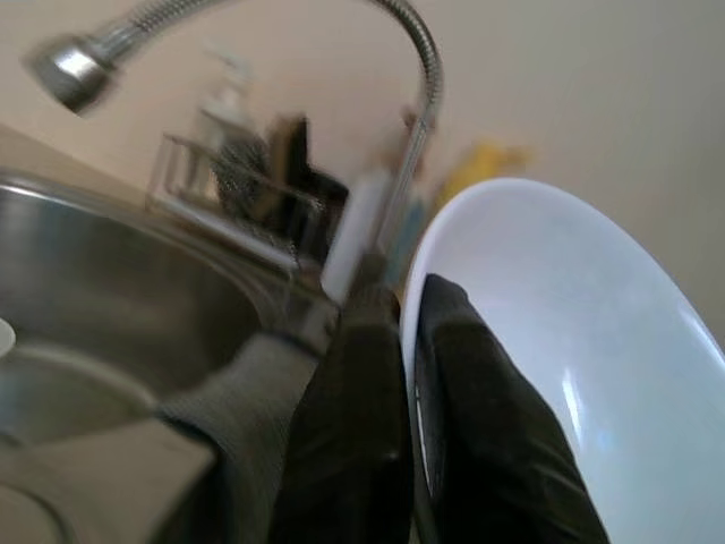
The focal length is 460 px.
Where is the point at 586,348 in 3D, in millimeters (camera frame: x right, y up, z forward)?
(83, -30, 169)

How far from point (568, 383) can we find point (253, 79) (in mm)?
437

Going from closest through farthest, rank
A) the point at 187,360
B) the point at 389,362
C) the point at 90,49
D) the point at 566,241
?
1. the point at 389,362
2. the point at 566,241
3. the point at 90,49
4. the point at 187,360

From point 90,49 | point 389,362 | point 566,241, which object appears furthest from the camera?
point 90,49

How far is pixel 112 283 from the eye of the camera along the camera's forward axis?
1.458 feet

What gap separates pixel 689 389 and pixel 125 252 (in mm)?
450

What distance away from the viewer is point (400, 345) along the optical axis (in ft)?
0.231

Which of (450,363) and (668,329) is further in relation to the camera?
(668,329)

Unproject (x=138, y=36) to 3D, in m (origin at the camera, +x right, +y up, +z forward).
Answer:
(-0.136, 0.140, 0.279)

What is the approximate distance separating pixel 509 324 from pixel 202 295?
329 mm

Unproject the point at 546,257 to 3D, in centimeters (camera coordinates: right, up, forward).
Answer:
(6.2, 0.3, 15.6)

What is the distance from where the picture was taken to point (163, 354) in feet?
1.413

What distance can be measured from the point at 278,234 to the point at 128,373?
0.625 ft

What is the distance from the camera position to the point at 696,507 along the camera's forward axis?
14.7 cm

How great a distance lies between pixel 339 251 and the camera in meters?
0.418

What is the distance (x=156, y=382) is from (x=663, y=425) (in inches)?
15.79

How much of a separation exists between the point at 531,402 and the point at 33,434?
433 mm

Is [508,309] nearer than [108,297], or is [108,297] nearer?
[508,309]

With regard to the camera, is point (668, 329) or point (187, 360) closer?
point (668, 329)

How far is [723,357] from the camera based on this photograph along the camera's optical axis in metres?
0.160

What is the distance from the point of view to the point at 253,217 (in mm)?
455

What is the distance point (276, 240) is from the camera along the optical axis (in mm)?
437

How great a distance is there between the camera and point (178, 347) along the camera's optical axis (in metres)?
0.428
